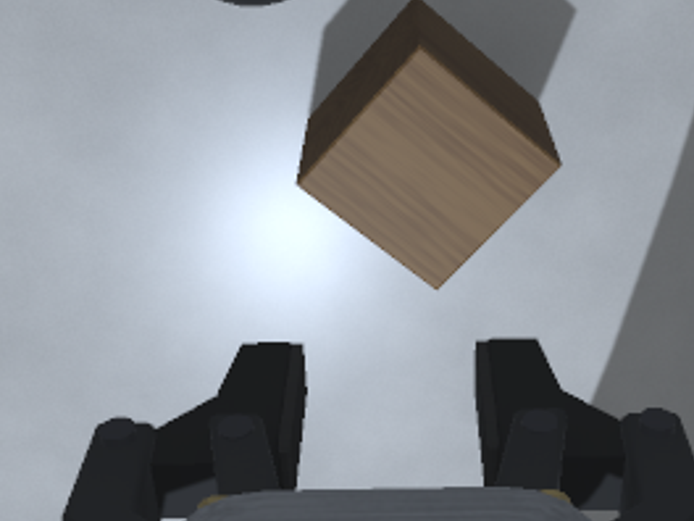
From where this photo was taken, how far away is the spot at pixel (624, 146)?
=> About 274 millimetres.
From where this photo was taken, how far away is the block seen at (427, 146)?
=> About 231 millimetres.
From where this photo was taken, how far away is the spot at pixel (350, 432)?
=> About 322 millimetres.
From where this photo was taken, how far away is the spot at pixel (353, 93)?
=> About 246 millimetres.
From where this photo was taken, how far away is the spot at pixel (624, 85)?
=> About 266 millimetres.
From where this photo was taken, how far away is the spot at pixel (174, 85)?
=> About 271 millimetres.
